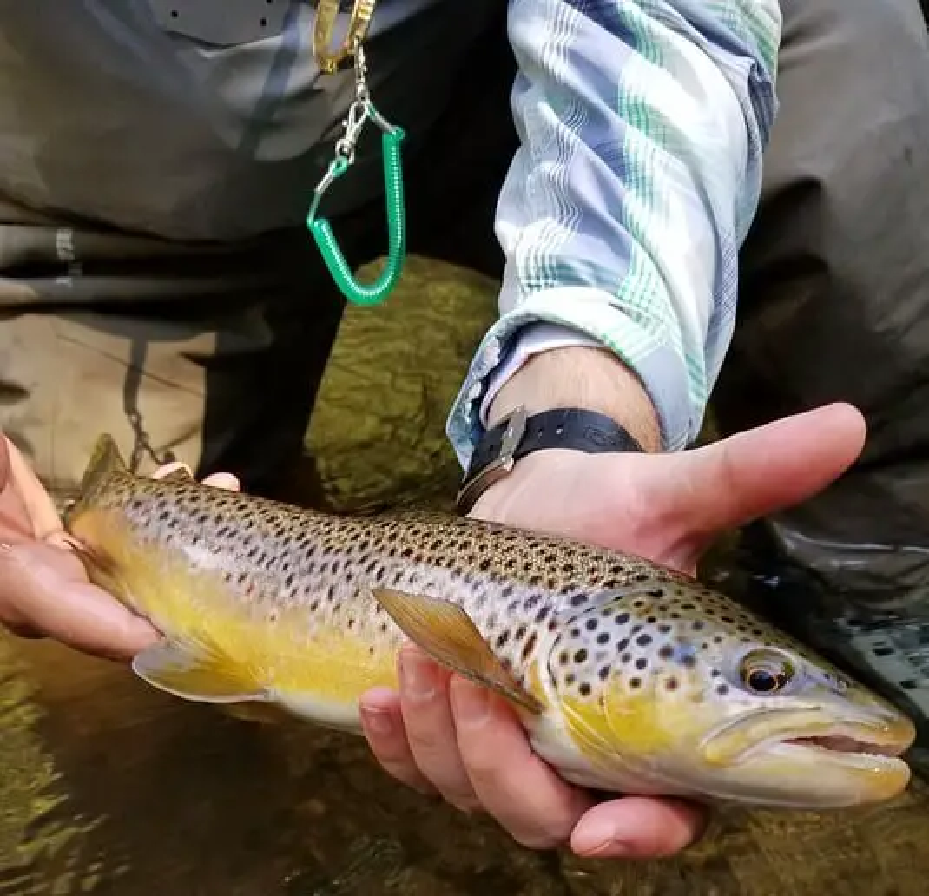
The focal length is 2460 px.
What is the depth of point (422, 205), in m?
1.23
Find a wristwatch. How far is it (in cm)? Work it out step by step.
Position in the image: (539, 440)
Endpoints: (467, 467), (615, 421)
Span in the image = √((615 − 467)² + (467 − 421)²) = 155 px
Real span ≈ 5.6 cm
Distance from the camera = focal length × real span ÷ span in the image = 2460 × 5.6 ÷ 155 = 88.9 cm
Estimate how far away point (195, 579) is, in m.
0.94
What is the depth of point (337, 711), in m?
0.88
